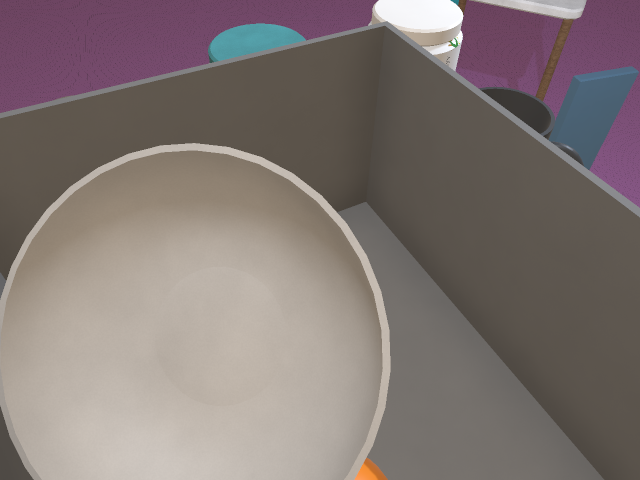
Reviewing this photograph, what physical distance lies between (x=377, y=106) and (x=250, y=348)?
0.233m

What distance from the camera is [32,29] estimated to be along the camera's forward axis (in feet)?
7.642

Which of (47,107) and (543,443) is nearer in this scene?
(47,107)

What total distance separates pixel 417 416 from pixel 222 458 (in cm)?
14.8

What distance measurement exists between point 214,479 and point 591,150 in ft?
5.563

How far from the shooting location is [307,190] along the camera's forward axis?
20.7cm

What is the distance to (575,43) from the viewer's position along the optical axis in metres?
2.313

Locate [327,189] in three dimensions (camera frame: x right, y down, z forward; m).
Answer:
(0.006, -0.043, 0.447)

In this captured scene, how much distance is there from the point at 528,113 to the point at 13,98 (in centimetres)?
206.2

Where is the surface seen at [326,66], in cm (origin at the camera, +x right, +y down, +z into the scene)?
(0.4, -12.0, 36.1)

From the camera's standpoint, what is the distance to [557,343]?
1.032 ft

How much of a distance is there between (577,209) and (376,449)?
0.615 feet

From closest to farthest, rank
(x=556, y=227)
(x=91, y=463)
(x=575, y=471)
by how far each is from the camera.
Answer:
(x=91, y=463)
(x=556, y=227)
(x=575, y=471)

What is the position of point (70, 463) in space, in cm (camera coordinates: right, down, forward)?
(-11.1, 10.0, 23.2)

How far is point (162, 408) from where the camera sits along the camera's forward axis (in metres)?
0.258

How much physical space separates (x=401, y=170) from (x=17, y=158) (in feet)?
0.858

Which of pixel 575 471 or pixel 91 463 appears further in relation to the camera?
pixel 575 471

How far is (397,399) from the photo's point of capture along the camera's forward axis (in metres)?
0.352

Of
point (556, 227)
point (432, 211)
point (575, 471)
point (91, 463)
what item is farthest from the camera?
point (432, 211)

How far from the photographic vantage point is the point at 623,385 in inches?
10.98

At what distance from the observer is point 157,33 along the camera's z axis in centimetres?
232.0

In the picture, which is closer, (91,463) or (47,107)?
(91,463)

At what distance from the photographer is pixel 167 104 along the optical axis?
1.057ft
